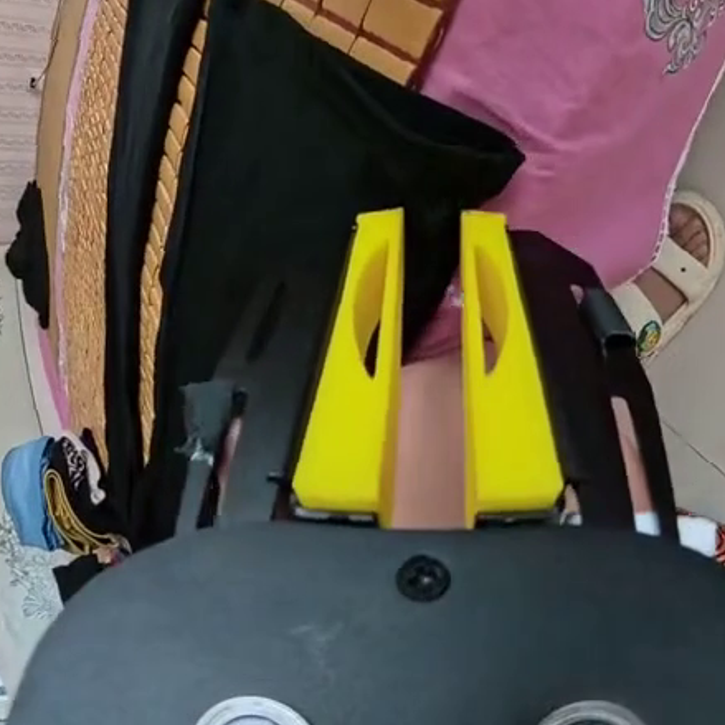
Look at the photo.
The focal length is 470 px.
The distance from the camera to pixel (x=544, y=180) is 16.4 centimeters.
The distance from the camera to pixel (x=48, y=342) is 161.5 centimeters.
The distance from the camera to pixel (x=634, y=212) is 25.1 centimeters.
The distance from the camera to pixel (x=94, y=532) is 94.6 centimeters.
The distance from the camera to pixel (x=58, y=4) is 112.7 centimeters.
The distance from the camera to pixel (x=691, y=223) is 43.6 centimeters.
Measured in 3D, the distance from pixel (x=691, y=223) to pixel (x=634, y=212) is 28.1 centimeters.
